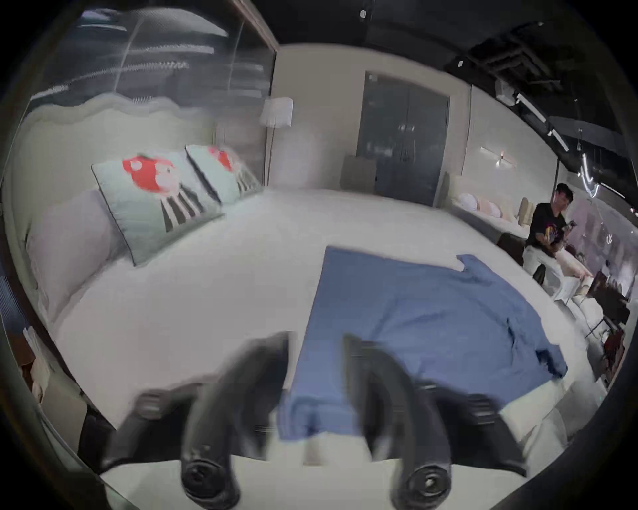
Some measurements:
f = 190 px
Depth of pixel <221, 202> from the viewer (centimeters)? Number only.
79.6

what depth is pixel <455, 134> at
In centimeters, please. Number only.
214.7

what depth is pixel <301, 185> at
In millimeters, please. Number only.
2730

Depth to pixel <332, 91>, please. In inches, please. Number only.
81.5

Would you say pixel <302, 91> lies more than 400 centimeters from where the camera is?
no

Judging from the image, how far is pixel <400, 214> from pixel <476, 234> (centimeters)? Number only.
53.3

